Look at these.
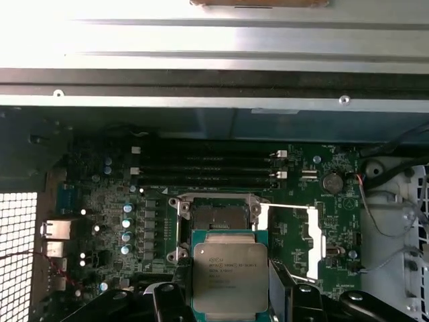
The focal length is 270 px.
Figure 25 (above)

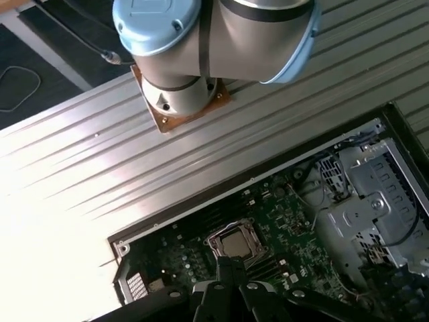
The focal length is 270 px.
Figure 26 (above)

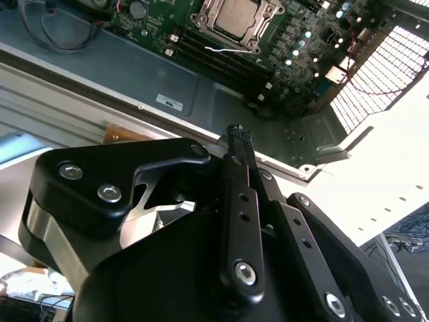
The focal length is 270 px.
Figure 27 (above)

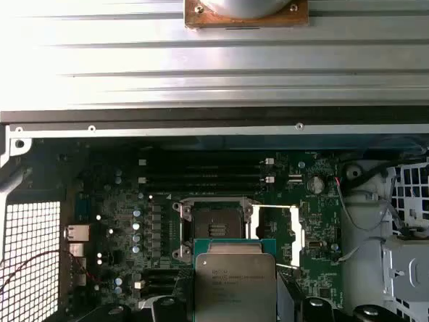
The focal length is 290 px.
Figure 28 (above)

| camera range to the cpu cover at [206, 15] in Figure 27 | 0.330 m |
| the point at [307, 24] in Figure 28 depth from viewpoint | 0.375 m |
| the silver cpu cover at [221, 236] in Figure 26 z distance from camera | 0.476 m |
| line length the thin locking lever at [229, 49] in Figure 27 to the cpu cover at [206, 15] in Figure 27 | 0.051 m |
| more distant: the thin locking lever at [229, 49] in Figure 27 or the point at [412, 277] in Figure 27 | the point at [412, 277] in Figure 27 |
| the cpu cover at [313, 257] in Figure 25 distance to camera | 0.215 m |
